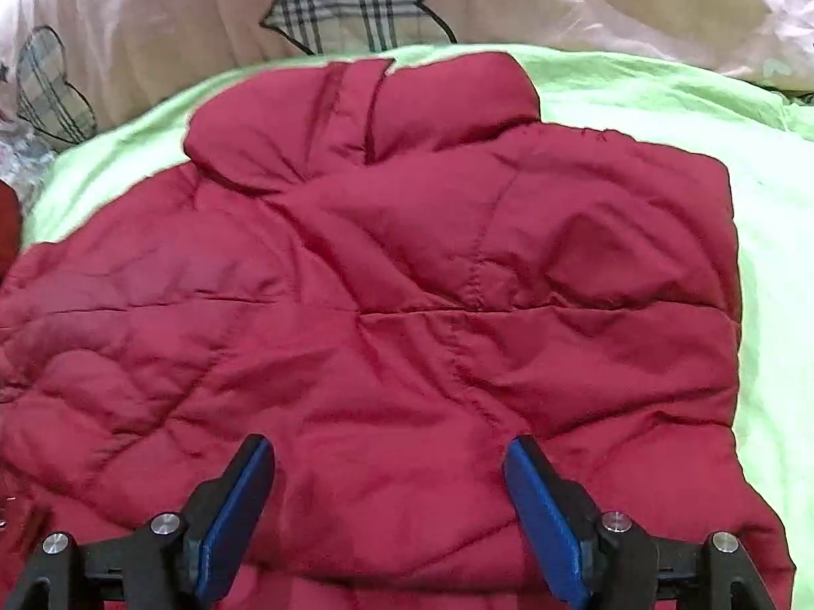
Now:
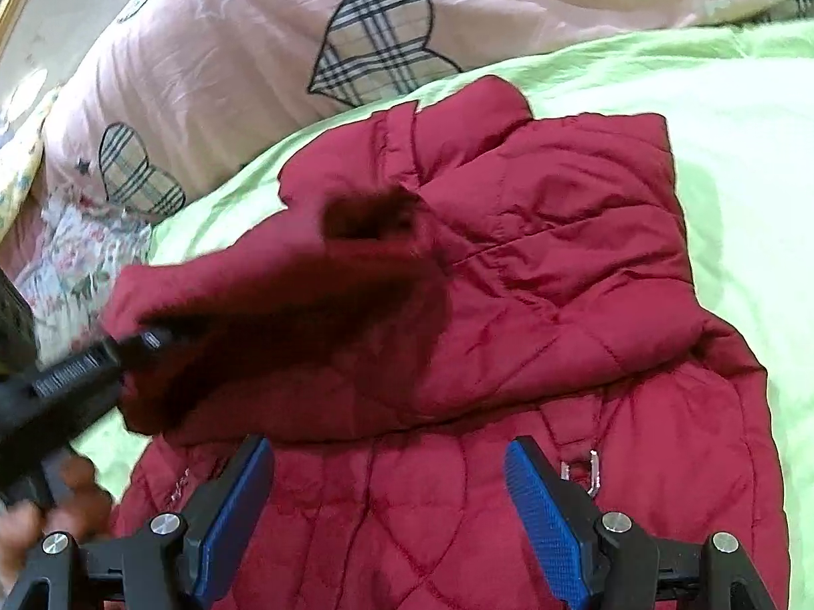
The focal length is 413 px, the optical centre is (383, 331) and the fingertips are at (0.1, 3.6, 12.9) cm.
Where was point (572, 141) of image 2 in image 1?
[626, 172]
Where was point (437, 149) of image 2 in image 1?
[402, 125]
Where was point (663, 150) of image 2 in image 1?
[731, 220]
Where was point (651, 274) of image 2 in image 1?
[690, 417]
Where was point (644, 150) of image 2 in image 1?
[719, 215]
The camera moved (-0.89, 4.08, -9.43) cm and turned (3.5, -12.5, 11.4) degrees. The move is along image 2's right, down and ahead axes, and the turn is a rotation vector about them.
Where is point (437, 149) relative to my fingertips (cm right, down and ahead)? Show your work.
Match in image 1: (402, 125)
Lens distortion: too large to triangulate
Estimated depth ≈ 31.6 cm
Right of the camera ≈ 4.5 cm
Down from the camera ≈ -15.1 cm
From the fingertips = (right, down, depth) - fingertips = (4.5, -15.1, 31.6) - (0.1, 3.6, 12.9) = (4.4, -18.7, 18.7) cm
Between the fingers? no
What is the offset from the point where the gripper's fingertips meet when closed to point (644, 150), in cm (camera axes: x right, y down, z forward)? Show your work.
Match in image 1: (719, 215)
Lens distortion: large, but it mostly cancels out here
Corrected for the turn = (719, 215) rotated by (-3.5, 12.5, -11.4) degrees = (855, 131)
Disparity in x = 855 - 644 = 211 px
Pixels from centre = 855 - 383 = 472 px
Depth = (focal length * move right - pixels from centre * move ahead) / disparity = (413 * (-0.89) - 472 * (-9.43)) / 211 = (-367.57 - (-4450.96)) / 211 = 4083.39 / 211 = 19.4 cm
Right of the camera ≈ 15.7 cm
Down from the camera ≈ -11.0 cm
From the fingertips = (right, down, depth) - fingertips = (15.7, -11.0, 19.4) - (0.1, 3.6, 12.9) = (15.6, -14.6, 6.5) cm
Between the fingers? no
